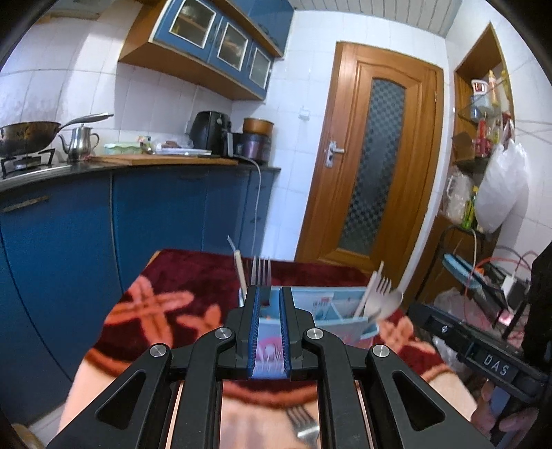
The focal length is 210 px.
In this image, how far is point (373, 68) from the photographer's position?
1.008 m

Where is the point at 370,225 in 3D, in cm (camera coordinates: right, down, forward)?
(68.3, -8.0, 136.7)

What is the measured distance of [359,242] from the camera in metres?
1.425

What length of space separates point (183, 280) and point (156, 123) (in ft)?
3.519

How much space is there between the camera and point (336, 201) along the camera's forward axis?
1382mm

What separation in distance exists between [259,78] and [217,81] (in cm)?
36.2

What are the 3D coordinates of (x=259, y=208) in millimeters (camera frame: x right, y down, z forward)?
(-83, -197, 1488)

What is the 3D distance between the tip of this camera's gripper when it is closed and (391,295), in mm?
225

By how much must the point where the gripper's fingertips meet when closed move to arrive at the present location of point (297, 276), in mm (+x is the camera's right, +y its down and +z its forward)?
(61, 58, 363)

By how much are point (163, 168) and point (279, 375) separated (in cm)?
69.7

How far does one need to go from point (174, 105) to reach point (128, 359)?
4.427 ft

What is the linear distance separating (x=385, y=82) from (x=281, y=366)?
5.404 ft

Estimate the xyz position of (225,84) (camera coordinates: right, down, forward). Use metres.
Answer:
(-0.300, -0.991, 1.114)

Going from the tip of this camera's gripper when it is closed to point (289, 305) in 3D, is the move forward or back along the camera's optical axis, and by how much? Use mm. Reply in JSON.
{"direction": "back", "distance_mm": 31}

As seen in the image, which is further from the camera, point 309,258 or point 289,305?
point 309,258

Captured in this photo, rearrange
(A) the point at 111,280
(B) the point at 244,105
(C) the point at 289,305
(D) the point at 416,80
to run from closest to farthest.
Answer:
(C) the point at 289,305, (A) the point at 111,280, (D) the point at 416,80, (B) the point at 244,105

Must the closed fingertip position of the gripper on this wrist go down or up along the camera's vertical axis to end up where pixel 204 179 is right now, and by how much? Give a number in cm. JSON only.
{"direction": "up", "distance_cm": 28.1}

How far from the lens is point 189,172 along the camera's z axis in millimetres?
771

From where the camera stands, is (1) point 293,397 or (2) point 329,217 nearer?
(1) point 293,397

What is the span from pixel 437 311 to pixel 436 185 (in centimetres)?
146.9

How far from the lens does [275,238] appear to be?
1.712 meters

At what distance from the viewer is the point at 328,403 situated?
0.146 feet

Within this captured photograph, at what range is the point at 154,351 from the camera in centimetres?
6.2

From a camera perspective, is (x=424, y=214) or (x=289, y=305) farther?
(x=424, y=214)

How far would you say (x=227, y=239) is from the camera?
121.9 centimetres

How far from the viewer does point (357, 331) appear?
0.727 feet

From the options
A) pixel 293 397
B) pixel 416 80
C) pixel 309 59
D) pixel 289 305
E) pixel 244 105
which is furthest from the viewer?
pixel 244 105
